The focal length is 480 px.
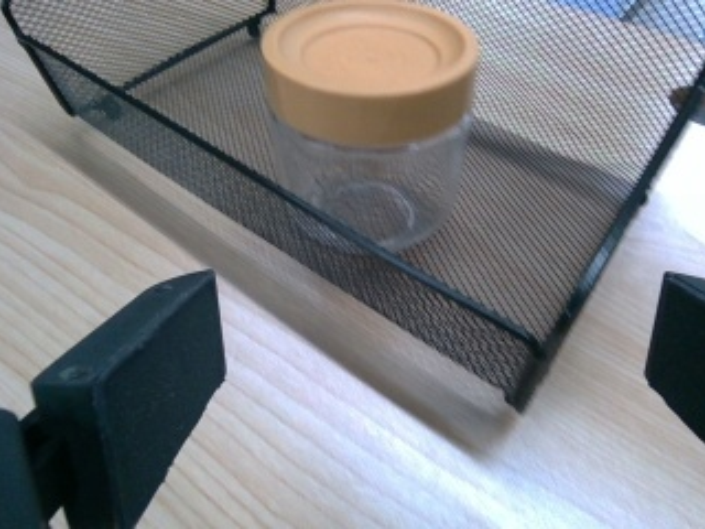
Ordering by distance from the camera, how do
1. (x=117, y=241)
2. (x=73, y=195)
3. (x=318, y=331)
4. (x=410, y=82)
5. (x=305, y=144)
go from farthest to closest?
(x=73, y=195), (x=117, y=241), (x=318, y=331), (x=305, y=144), (x=410, y=82)

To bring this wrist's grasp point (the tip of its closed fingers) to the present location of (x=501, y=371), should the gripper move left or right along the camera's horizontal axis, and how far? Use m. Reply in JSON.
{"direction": "right", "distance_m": 0.033}

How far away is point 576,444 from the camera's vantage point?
0.564ft

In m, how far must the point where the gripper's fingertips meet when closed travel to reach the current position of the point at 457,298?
0.029

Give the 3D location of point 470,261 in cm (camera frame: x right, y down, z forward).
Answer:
(5.7, -0.2, 22.7)

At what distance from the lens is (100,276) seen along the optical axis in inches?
9.26

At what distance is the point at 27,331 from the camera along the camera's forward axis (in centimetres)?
21.9

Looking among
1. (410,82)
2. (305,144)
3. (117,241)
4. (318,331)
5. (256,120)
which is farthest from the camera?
(256,120)

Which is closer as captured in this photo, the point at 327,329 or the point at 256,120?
the point at 327,329

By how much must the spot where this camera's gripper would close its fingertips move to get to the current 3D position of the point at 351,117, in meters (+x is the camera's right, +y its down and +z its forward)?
(-0.018, -0.054, 0.044)

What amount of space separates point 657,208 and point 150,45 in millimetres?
361

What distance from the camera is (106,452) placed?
0.063m

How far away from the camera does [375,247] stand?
152 mm

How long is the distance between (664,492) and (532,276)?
0.325 ft

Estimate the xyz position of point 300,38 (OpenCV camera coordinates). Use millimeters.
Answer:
(-19, -83, 178)

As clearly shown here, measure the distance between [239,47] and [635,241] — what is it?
0.988 feet

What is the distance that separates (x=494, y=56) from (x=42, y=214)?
0.995ft

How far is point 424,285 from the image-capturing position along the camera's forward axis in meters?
0.142

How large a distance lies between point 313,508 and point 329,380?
0.155ft

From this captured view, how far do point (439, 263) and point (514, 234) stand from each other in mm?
43

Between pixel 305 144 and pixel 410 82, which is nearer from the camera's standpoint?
pixel 410 82

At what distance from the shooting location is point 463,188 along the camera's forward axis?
0.845 ft

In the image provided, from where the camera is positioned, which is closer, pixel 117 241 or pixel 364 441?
pixel 364 441

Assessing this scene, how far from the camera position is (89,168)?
0.285 metres

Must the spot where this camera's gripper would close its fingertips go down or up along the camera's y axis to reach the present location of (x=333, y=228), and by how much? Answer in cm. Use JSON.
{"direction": "up", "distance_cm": 1.8}

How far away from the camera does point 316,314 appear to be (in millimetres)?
215

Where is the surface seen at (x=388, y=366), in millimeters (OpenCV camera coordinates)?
(15, 42, 197)
